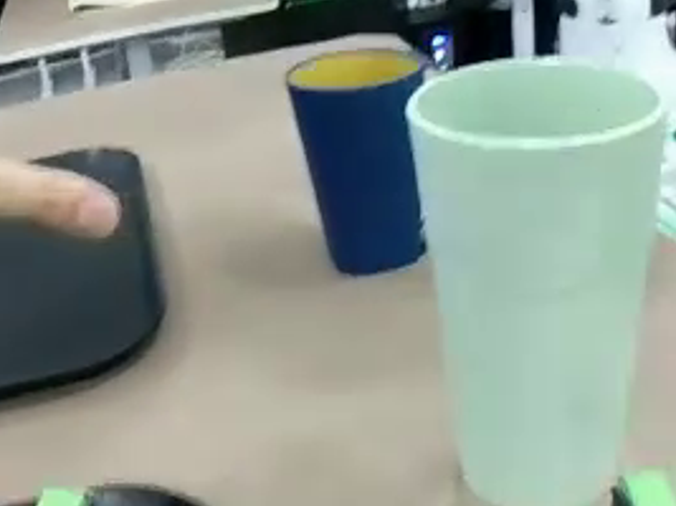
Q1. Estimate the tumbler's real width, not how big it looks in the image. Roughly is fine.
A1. Best guess: 73 mm.

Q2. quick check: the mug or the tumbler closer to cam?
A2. The tumbler, I think.

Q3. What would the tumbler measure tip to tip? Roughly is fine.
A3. Roughly 176 mm at its longest.

